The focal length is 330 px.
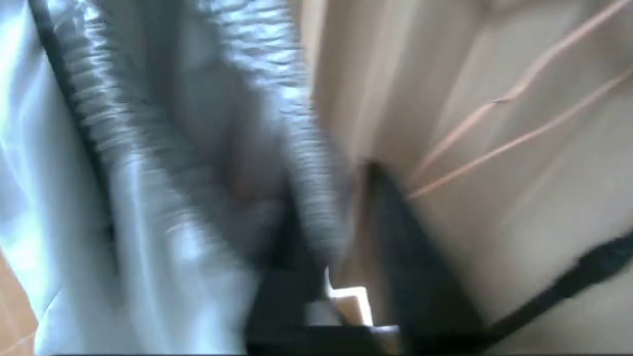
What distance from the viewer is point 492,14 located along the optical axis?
0.349 meters

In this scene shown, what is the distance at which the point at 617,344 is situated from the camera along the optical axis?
0.477 meters

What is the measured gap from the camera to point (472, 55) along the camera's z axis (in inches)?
15.02

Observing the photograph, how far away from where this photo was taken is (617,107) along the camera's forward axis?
33.4 centimetres

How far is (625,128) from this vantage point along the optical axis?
0.341 metres

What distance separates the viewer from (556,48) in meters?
0.329
